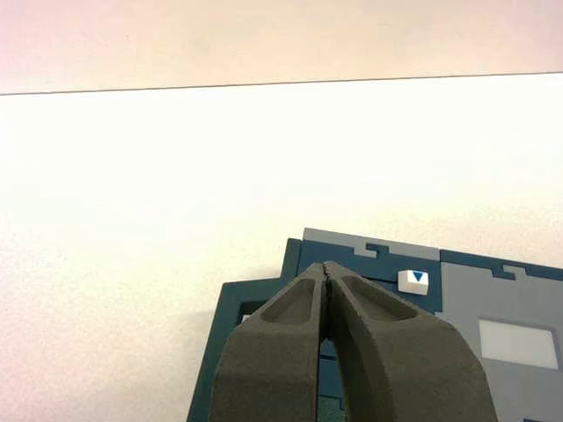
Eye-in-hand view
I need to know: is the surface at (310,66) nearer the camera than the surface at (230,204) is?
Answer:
no
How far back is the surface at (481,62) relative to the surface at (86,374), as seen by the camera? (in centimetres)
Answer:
approximately 17.4 centimetres
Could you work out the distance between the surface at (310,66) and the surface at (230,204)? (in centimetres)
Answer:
approximately 20.7 centimetres
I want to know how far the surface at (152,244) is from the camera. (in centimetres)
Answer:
approximately 36.7 centimetres
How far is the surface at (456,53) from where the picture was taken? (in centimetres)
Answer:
approximately 46.6 centimetres
